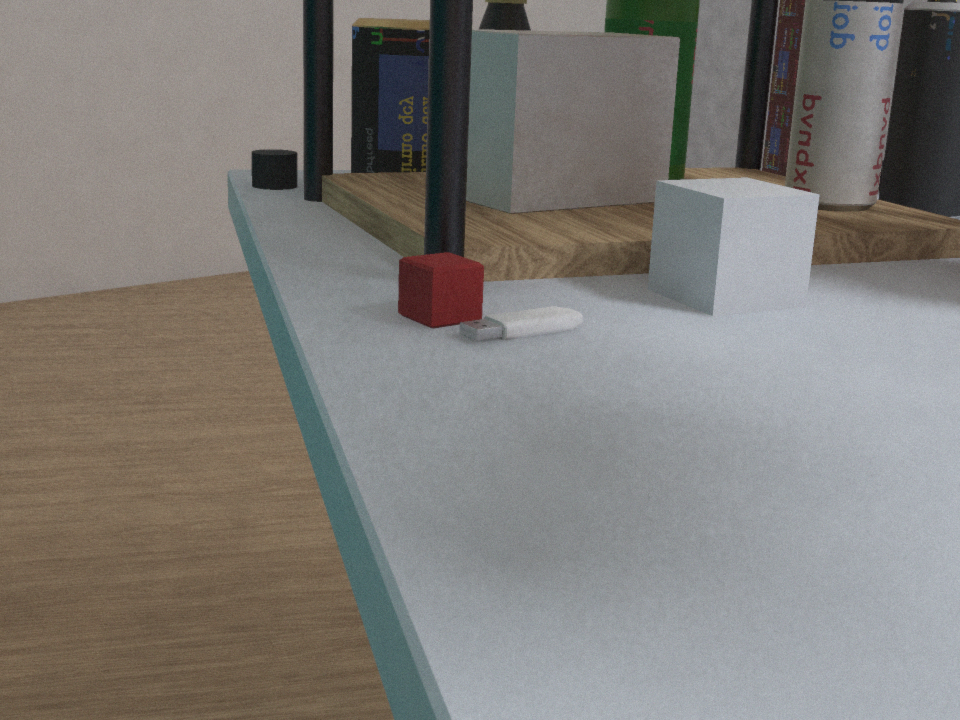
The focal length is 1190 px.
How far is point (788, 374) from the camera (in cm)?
43.0
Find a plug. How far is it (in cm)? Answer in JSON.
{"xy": [522, 323], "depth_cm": 45.9}
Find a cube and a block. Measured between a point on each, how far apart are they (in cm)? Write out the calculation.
Cube: at (732, 244), depth ~ 50.1 cm
Block: at (440, 289), depth ~ 46.6 cm
Difference across the image ~ 12.3 cm
Depth difference = 50.1 - 46.6 = 3.5 cm
Straight-line distance = sqrt(difference across the image**2 + depth difference**2) = sqrt(12.3**2 + 3.5**2) = 12.8 cm
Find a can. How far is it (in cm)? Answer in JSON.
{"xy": [925, 113], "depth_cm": 73.7}
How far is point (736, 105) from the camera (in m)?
4.32
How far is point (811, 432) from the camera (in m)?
0.37
